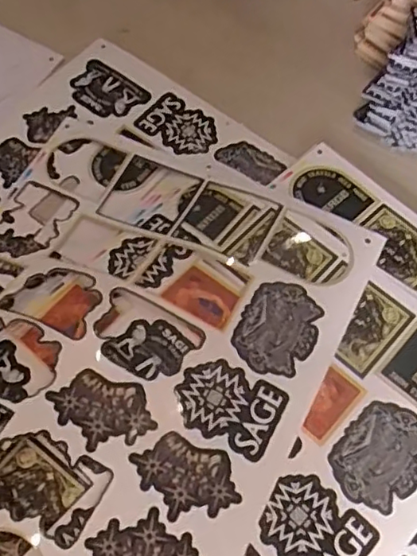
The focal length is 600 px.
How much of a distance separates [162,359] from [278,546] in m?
0.152

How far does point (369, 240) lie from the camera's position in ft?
1.677

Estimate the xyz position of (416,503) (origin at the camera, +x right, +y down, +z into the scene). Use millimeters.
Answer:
(144, 156, 415)

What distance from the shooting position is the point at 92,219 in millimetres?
529

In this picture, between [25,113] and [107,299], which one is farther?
[25,113]

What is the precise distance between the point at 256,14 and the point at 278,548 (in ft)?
1.756

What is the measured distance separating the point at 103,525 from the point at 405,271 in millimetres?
308

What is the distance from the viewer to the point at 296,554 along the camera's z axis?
1.296 ft

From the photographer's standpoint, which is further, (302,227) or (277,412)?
(302,227)

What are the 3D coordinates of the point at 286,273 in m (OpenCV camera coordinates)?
(0.063, -0.004, 0.487)

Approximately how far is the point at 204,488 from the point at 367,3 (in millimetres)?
549

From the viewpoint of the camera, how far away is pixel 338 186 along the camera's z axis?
1.760ft

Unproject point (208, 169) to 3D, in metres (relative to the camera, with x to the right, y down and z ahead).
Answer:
(0.000, -0.100, 0.553)

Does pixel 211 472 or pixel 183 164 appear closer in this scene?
pixel 211 472

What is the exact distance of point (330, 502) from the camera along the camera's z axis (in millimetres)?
410

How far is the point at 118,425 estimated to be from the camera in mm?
421

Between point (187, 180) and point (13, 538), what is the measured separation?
32.5 centimetres

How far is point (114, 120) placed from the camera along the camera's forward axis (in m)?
0.582

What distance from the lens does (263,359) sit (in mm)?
451

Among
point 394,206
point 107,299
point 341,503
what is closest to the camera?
point 341,503

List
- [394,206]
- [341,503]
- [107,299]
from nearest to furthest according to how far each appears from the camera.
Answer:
[341,503], [107,299], [394,206]

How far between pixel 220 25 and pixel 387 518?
1.700 feet

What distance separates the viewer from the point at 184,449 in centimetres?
41.9
